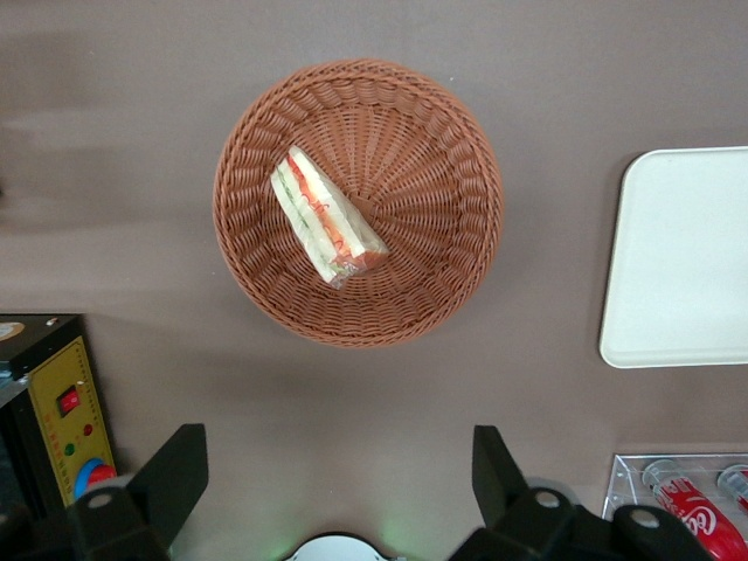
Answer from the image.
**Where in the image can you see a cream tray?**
(688, 258)

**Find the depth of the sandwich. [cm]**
42 centimetres

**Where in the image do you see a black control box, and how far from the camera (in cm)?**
(59, 409), 51 centimetres

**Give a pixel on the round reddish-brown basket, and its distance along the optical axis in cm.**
(443, 269), 51 centimetres

